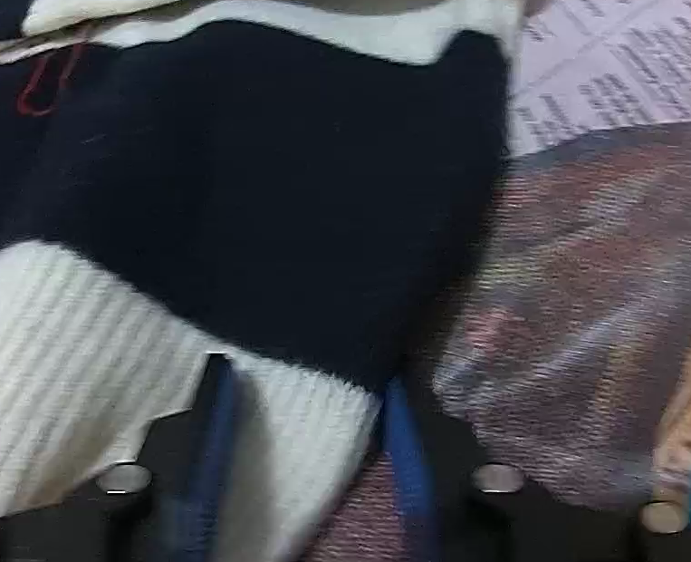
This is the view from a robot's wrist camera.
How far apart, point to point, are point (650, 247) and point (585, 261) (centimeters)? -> 1.6 cm
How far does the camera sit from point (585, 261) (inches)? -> 4.7 in
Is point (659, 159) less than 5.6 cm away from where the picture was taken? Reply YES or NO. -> NO
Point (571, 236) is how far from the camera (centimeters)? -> 12.2 cm
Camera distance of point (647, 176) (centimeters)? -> 12.1 cm
